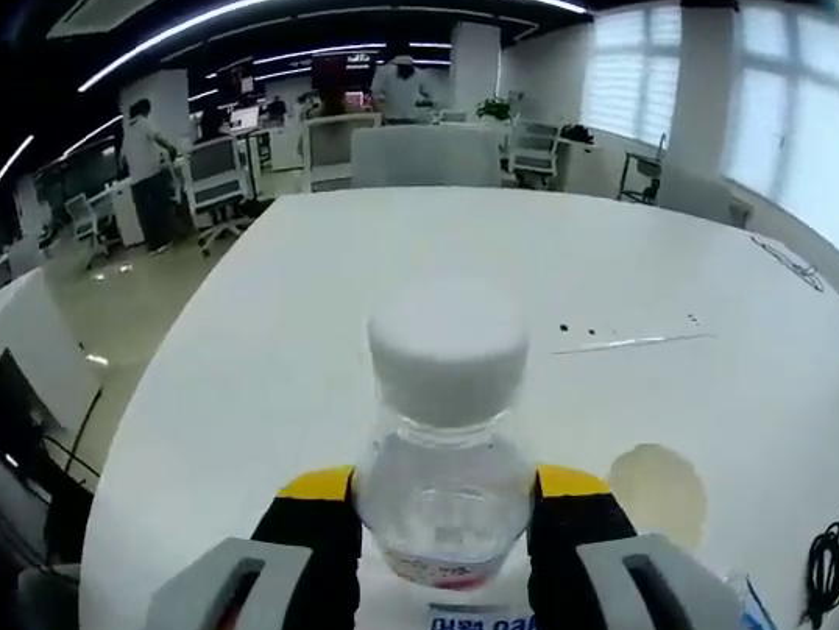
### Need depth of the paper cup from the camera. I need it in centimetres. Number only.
12.2

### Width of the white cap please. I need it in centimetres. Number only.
2.9

